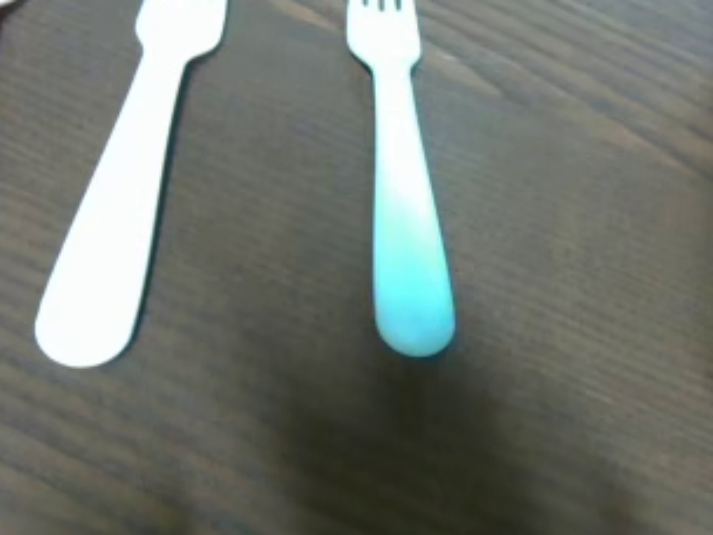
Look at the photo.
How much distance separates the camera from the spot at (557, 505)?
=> The depth is 19.2 centimeters.
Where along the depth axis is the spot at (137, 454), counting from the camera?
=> 18.5 centimeters from the camera.
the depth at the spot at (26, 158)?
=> Somewhere near 22.7 centimeters.
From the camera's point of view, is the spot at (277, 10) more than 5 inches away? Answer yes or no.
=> Yes
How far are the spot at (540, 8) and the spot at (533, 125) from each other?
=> My estimate is 6.6 centimeters.
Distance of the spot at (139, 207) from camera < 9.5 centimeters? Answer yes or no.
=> No
